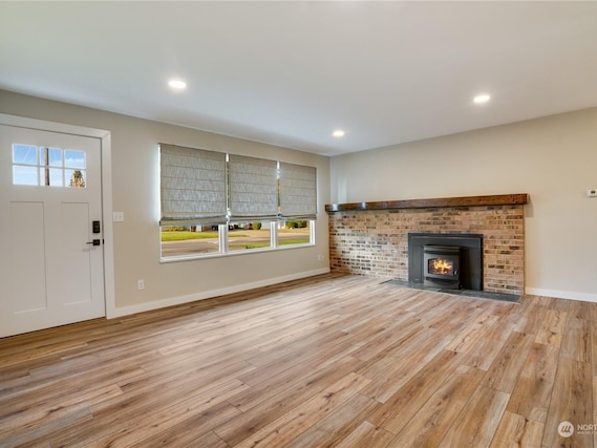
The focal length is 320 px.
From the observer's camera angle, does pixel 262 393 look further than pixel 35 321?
No

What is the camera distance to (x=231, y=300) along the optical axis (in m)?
4.43

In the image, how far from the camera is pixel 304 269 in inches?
239

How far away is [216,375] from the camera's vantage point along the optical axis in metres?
2.34

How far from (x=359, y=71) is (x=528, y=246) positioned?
3.52 m

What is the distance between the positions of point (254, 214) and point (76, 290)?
259cm

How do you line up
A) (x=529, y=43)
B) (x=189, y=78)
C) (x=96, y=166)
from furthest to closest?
1. (x=96, y=166)
2. (x=189, y=78)
3. (x=529, y=43)

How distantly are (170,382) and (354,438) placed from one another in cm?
134

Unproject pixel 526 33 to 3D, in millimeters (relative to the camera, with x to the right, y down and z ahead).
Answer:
(1656, -1389, 2306)

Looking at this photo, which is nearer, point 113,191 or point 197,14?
point 197,14

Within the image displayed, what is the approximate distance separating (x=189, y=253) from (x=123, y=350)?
1.89 meters

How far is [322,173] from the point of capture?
6552 millimetres

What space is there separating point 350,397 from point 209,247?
3362 mm

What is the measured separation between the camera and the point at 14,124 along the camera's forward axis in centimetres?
318

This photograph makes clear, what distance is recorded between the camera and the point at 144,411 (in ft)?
6.29

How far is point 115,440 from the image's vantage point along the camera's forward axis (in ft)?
5.49

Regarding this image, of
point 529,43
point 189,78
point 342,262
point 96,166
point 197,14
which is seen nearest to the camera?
point 197,14

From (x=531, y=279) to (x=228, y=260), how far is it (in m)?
4.36

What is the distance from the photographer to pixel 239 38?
7.61 ft

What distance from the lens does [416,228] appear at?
539 cm

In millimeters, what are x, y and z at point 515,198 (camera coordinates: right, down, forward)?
(2983, -347, 4356)

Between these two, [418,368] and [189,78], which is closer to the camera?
[418,368]

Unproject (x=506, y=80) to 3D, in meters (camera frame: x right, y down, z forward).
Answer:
(2.02, -1.40, 3.08)
